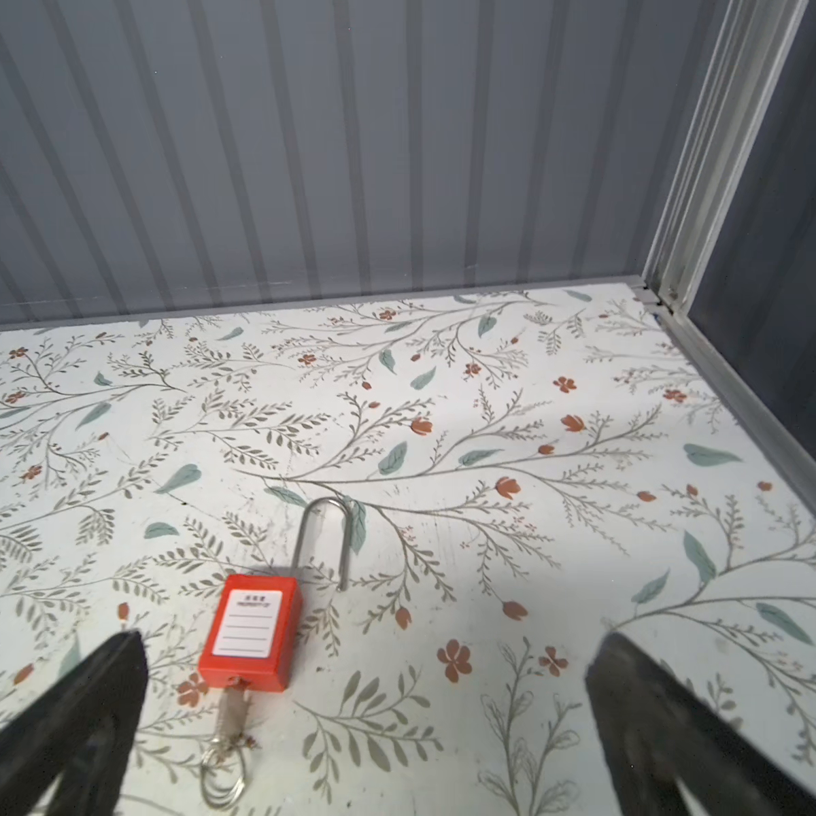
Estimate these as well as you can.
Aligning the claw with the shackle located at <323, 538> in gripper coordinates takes 25 millimetres left and 107 millimetres down.
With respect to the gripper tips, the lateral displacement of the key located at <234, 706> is 60 millimetres left.
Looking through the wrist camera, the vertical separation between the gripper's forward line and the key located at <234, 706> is 125 millimetres down.
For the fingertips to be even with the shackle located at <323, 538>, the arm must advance 149 millimetres.
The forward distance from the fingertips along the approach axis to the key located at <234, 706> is 67 millimetres.
